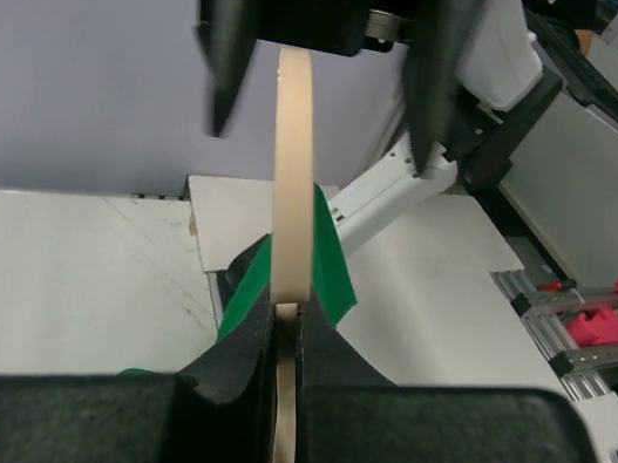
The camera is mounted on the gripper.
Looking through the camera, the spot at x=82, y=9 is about 52.9cm away.
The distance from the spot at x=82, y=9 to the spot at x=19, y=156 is 22.8cm.
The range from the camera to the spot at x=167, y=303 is 56.3cm.
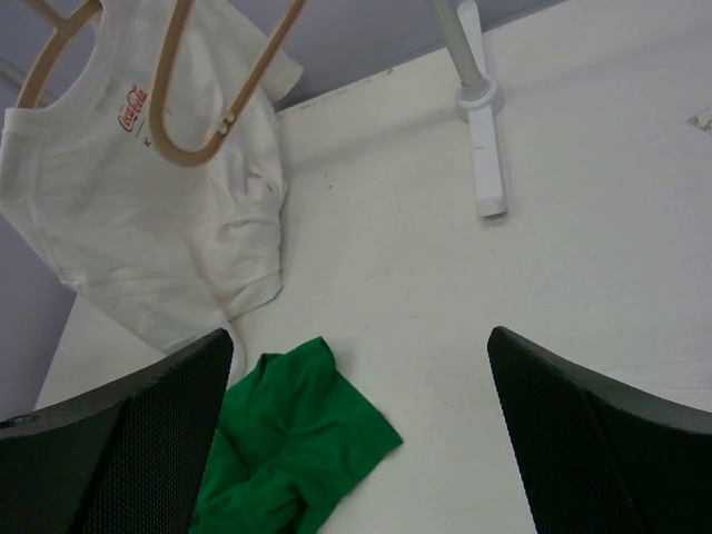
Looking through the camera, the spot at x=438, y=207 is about 53.5cm away.
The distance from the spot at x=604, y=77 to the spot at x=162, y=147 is 48.8cm.
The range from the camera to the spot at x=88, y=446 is 7.5cm.
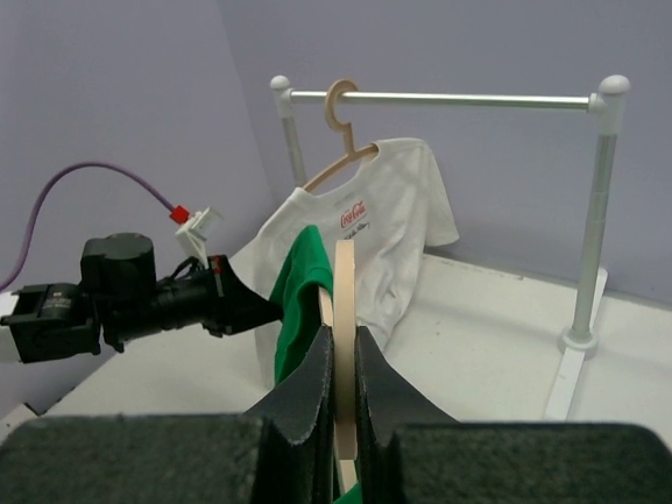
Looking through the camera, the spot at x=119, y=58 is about 87.9cm away.
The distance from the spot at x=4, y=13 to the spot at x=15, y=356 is 56.6cm.
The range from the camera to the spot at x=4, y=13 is 72.6cm.
